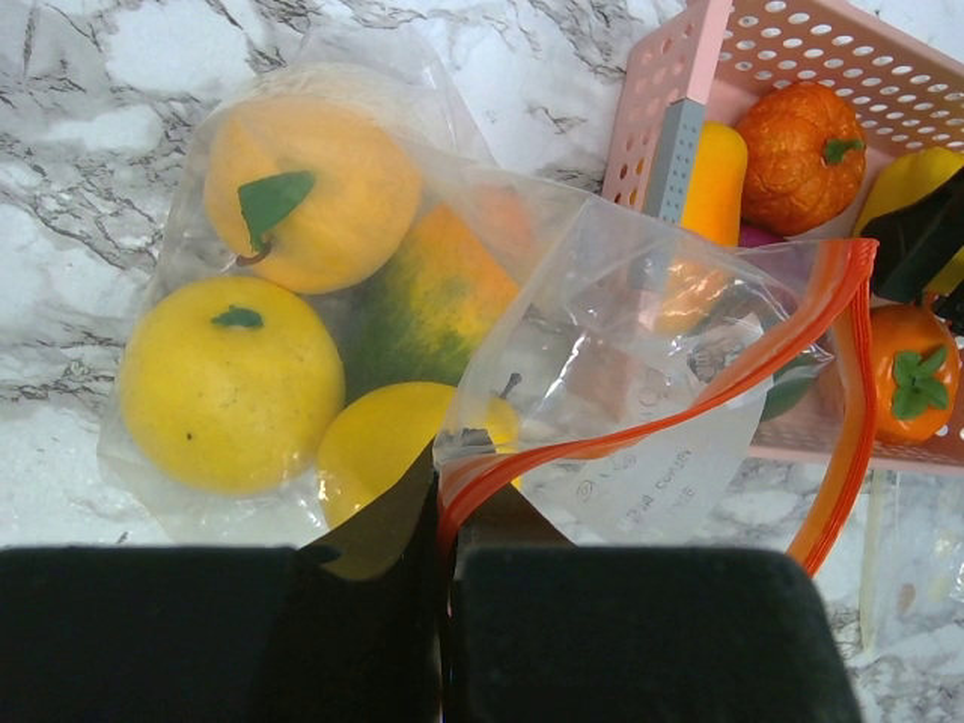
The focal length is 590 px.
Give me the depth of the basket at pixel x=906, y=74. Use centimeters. Roughly 30 cm.
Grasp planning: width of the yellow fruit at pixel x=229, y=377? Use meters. Roughly 0.08 m.
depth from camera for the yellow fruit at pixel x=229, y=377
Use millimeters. Around 210 mm.
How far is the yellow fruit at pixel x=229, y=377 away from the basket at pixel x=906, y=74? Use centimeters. Just about 35 cm.
